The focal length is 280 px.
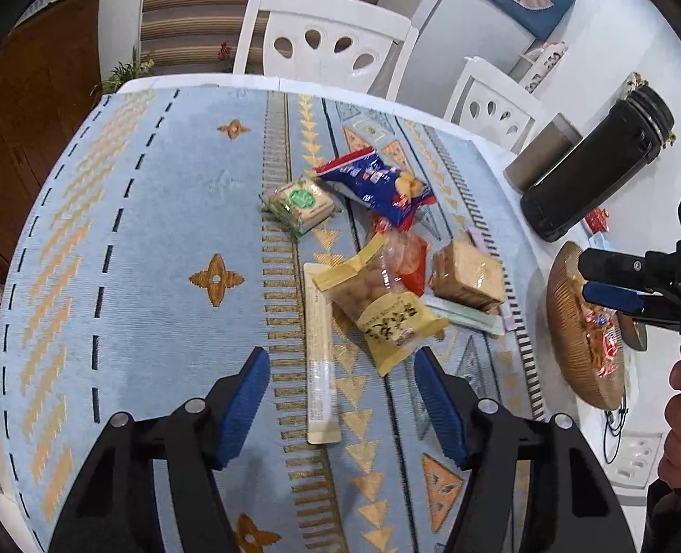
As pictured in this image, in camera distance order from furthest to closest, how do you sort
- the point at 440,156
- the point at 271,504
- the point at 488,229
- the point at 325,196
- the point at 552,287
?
the point at 440,156 > the point at 488,229 > the point at 552,287 > the point at 325,196 > the point at 271,504

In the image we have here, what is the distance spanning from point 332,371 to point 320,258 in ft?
0.318

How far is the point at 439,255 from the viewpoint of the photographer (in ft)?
0.894

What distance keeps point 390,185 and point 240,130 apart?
7.59 inches

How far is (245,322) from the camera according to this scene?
0.638ft

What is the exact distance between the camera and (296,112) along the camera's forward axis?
0.336 m

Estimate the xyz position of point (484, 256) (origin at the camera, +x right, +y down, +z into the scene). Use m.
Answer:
(0.152, -0.021, 0.266)

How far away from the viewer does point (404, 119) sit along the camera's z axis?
427mm

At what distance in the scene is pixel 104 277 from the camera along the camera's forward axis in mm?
165

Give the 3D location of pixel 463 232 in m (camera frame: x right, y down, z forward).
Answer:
(0.158, -0.058, 0.330)

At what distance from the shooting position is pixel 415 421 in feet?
0.655

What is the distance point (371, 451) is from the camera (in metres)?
0.178

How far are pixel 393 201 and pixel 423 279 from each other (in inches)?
3.06

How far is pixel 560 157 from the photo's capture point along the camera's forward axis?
36.8cm

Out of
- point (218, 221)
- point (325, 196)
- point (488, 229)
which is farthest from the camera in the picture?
point (488, 229)

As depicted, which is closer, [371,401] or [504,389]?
[371,401]

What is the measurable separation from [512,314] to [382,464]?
0.757 feet

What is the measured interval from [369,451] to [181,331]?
164 millimetres

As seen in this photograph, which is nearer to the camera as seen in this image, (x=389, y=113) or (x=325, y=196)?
(x=325, y=196)

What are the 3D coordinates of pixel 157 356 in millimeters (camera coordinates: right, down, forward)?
(-130, 56, 160)

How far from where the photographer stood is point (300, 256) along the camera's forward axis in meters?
0.235

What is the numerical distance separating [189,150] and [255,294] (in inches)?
7.34

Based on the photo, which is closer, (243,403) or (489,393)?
(243,403)
